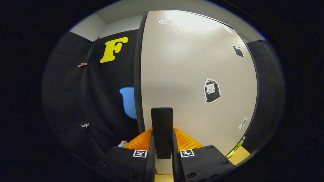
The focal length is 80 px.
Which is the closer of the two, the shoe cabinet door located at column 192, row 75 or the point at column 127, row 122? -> the shoe cabinet door located at column 192, row 75
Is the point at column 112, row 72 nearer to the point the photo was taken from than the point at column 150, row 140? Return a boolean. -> false
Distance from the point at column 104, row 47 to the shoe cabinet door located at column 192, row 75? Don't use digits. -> nine hundred sixty millimetres
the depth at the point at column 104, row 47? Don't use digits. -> six hundred eight millimetres
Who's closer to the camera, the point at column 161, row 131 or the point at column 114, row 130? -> the point at column 161, row 131
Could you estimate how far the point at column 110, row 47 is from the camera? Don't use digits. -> six hundred thirteen millimetres
